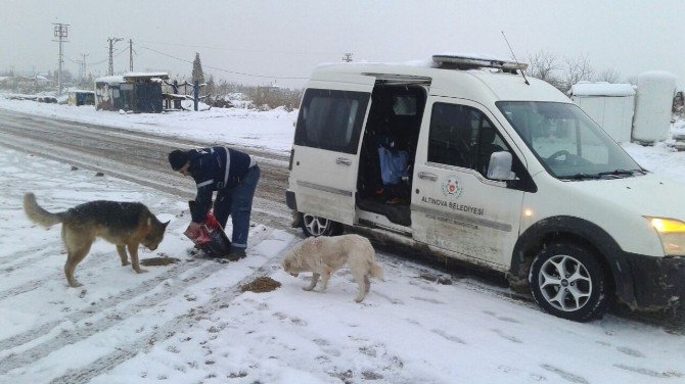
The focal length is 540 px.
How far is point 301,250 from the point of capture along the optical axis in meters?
5.82

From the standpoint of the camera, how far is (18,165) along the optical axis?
13.2 m

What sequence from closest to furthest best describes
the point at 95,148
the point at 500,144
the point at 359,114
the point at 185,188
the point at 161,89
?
the point at 500,144
the point at 359,114
the point at 185,188
the point at 95,148
the point at 161,89

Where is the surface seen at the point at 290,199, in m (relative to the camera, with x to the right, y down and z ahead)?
(-0.75, 0.11, 7.92)

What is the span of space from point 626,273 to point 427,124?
2693 millimetres

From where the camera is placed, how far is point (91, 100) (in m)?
45.4

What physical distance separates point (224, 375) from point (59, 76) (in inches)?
2809

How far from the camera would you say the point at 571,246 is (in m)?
5.11

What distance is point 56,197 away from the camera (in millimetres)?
9844

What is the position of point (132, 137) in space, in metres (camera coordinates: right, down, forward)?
(-8.18, -2.13, 21.16)

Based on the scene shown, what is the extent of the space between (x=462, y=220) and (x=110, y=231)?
3.85 meters

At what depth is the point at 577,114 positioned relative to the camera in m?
6.42

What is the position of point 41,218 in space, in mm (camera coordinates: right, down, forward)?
(-3130, 271, 5648)

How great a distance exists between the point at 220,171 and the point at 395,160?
2487 mm

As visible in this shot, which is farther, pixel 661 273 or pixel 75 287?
pixel 75 287

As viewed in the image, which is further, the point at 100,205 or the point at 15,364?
the point at 100,205

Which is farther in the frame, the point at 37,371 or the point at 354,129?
the point at 354,129

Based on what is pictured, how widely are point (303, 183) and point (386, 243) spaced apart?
148 centimetres

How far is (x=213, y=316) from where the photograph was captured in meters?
5.13

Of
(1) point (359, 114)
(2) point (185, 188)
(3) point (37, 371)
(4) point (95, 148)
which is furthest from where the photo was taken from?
(4) point (95, 148)

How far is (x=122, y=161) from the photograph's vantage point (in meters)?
14.6

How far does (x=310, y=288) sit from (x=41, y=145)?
1481 centimetres

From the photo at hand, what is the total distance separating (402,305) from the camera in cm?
549
